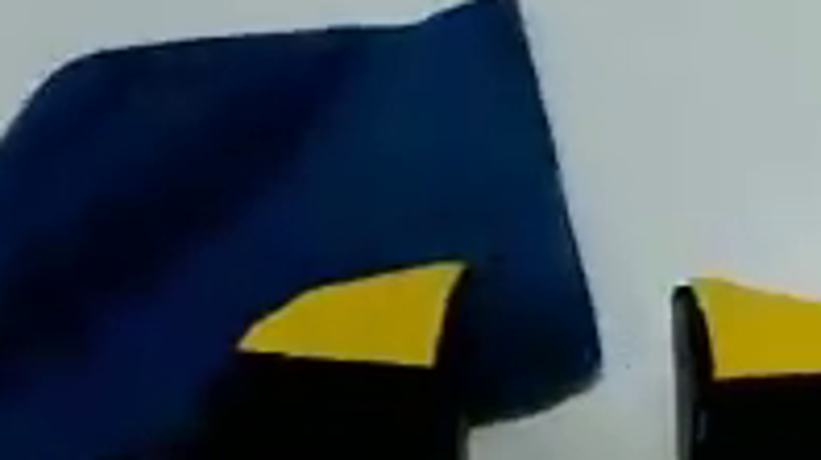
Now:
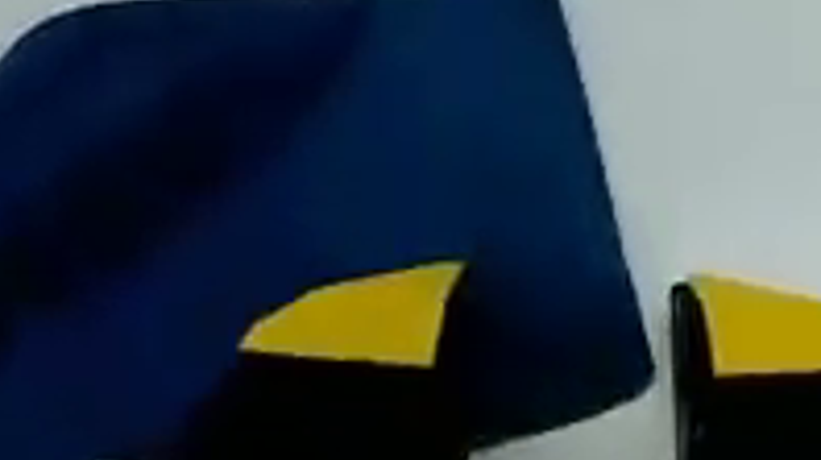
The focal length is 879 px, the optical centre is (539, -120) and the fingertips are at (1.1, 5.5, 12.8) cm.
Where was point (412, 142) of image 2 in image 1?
[389, 158]
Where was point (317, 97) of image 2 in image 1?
[311, 128]
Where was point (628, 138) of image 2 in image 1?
[595, 152]
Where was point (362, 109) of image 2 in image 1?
[352, 138]
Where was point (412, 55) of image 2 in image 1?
[395, 87]
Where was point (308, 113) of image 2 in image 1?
[295, 134]
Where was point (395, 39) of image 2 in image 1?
[380, 73]
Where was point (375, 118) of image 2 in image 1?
[363, 146]
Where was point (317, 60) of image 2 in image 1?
[311, 94]
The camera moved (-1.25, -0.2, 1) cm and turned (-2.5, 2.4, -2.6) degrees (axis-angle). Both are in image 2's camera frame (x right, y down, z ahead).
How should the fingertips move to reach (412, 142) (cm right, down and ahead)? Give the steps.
In image 1: (389, 158)
Lens distortion: small
Without the rotation = (389, 158) rotated by (2.5, -2.4, 2.6) degrees = (341, 111)
Parallax in x = 341 - 412 = -71 px
Pixels from centre = 341 - 539 = -198 px
Depth = (focal length · move right - pixels from centre · move ahead) / parallax = (879 · (-1.25) - (-198) · 1) / (-71) = (-1098.75 - (-198)) / (-71) = -900.75 / (-71) = 12.7 cm
Right of the camera ≈ -1.9 cm
Down from the camera ≈ 4.0 cm
Offset = (right, down, depth) - fingertips = (-1.9, 4.0, 12.7) - (1.1, 5.5, 12.8) = (-3.0, -1.5, -0.1) cm
Between the fingers? maybe
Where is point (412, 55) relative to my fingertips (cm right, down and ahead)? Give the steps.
In image 1: (395, 87)
Lens distortion: small
Without the rotation = (395, 87) rotated by (2.5, -2.4, 2.6) degrees = (350, 41)
Parallax in x = 350 - 412 = -62 px
Pixels from centre = 350 - 539 = -189 px
Depth = (focal length · move right - pixels from centre · move ahead) / parallax = (879 · (-1.25) - (-189) · 1) / (-62) = (-1098.75 - (-189)) / (-62) = -909.75 / (-62) = 14.7 cm
Right of the camera = (x - centre x) · depth / focal length = (412 - 539) · 14.7 / 879 = -2.1 cm
Down from the camera = (y - centre y) · depth / focal length = (55 - (-120)) · 14.7 / 879 = 2.9 cm
Offset = (right, down, depth) - fingertips = (-2.1, 2.9, 14.7) - (1.1, 5.5, 12.8) = (-3.2, -2.6, 1.9) cm
Between the fingers? no
